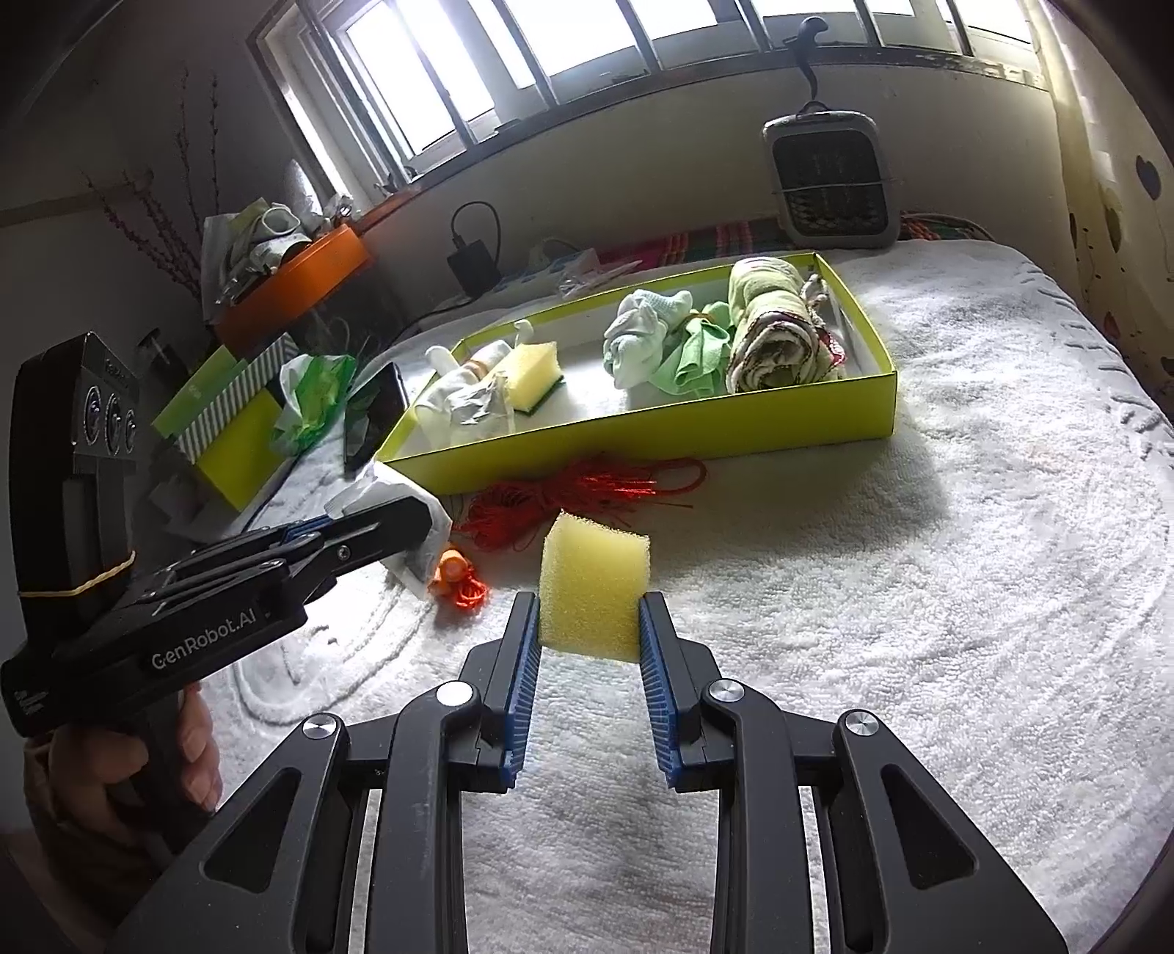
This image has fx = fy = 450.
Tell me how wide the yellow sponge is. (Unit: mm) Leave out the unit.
28

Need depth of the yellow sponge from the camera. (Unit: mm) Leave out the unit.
115

